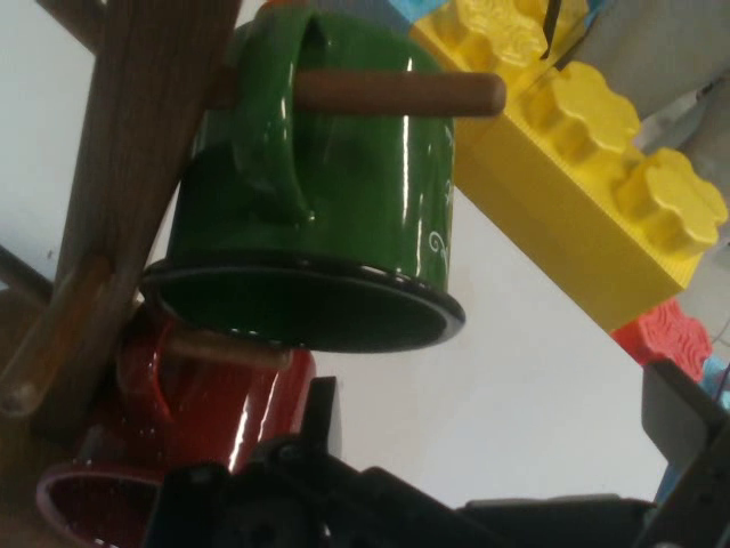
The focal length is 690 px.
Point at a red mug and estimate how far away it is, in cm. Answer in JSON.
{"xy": [171, 413], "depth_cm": 25.6}
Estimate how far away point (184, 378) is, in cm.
26.8
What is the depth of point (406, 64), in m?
0.17
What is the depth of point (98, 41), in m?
0.14
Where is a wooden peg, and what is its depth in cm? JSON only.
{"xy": [51, 343], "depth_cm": 15.4}
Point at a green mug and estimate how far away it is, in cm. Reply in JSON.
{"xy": [310, 236], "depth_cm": 15.5}
